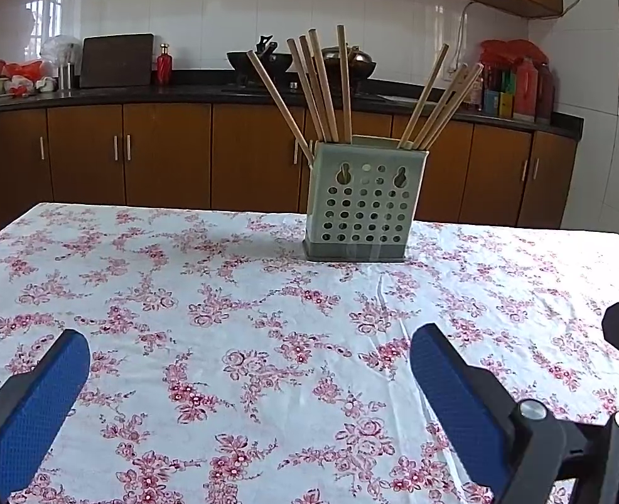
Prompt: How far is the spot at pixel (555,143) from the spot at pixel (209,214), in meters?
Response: My estimate is 1.879 m.

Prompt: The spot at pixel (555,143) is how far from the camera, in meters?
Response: The camera is 1.654 m from the spot at pixel (555,143).

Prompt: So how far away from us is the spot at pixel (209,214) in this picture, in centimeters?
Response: Maybe 53.9 cm.

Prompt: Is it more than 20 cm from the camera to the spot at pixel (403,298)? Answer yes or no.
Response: yes

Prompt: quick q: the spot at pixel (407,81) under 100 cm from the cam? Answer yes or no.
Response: no

